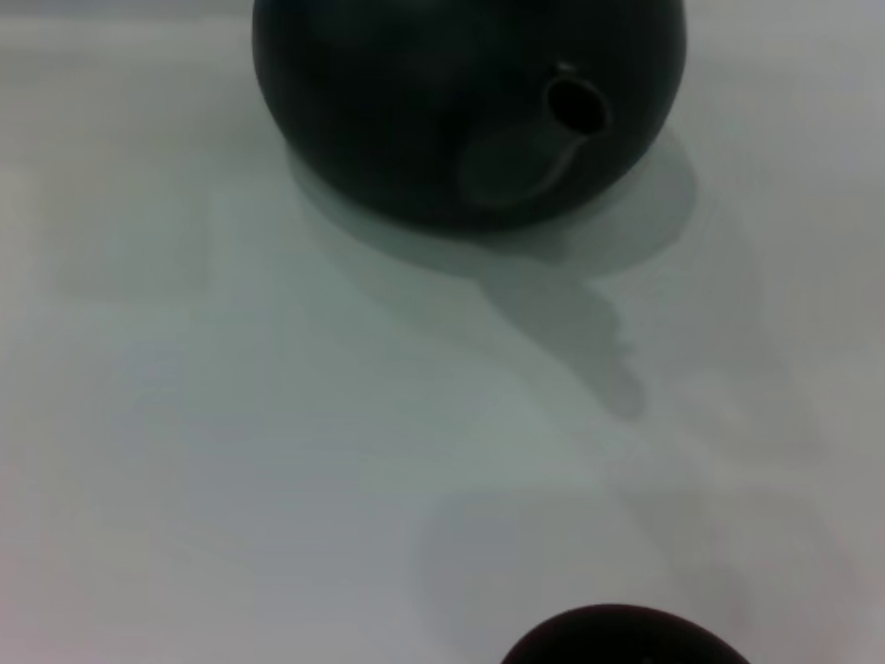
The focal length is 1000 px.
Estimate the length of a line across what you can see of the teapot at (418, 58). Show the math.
Real span ~ 12.6 cm
Edge pixels: (255, 58), (684, 58)
Span in the image = 684 - 255 = 429 px
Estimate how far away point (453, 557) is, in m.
0.235
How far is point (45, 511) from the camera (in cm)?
23.5
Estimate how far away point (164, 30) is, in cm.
39.3
